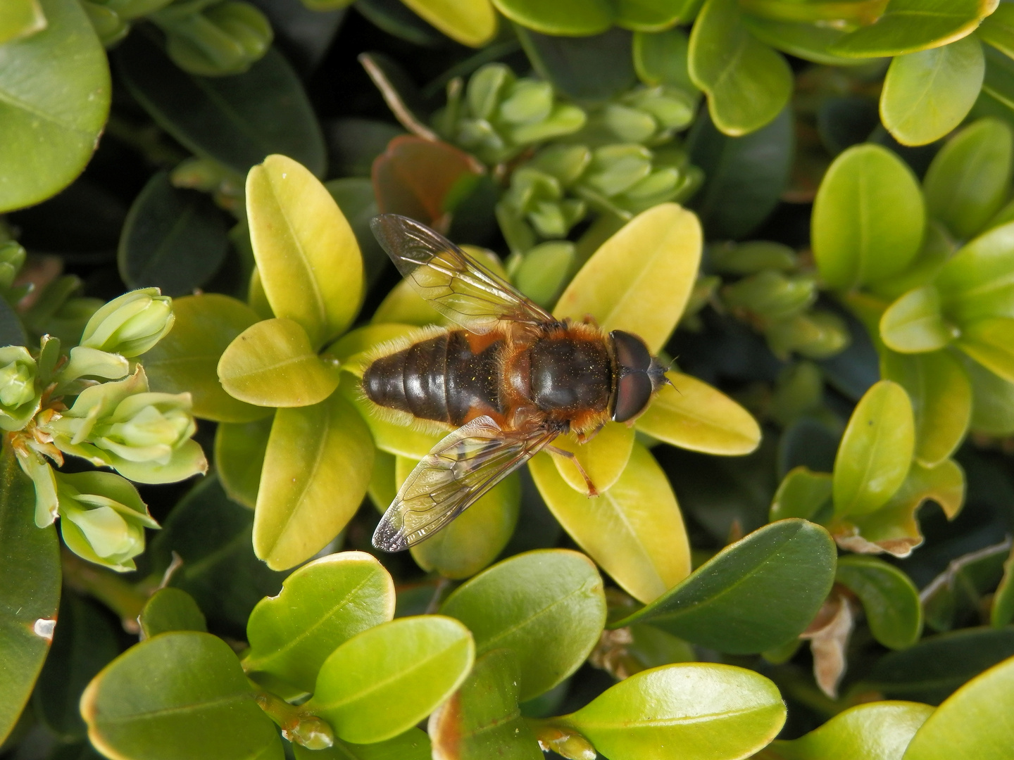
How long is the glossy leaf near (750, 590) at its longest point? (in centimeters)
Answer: roughly 1.1 centimeters
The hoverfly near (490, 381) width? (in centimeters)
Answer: roughly 1.5 centimeters
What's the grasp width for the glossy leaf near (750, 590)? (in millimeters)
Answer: roughly 5 millimeters
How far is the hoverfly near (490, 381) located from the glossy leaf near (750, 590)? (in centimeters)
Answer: roughly 1.7 centimeters
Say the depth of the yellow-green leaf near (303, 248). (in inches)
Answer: roughly 2.2 inches
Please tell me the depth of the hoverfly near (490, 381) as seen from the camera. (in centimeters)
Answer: roughly 6.1 centimeters
